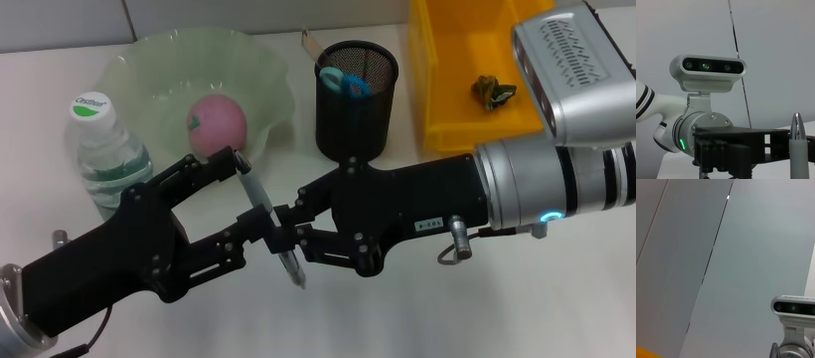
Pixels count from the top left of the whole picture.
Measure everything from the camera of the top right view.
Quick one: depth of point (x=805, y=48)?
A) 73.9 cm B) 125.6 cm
A) 73.9 cm

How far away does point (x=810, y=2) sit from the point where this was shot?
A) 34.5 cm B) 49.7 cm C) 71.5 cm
C) 71.5 cm

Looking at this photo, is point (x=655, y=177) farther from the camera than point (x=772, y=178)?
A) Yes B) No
A) Yes

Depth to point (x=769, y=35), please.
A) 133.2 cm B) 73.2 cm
B) 73.2 cm

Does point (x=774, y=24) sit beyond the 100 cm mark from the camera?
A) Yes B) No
B) No

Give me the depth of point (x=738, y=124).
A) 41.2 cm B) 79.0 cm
B) 79.0 cm

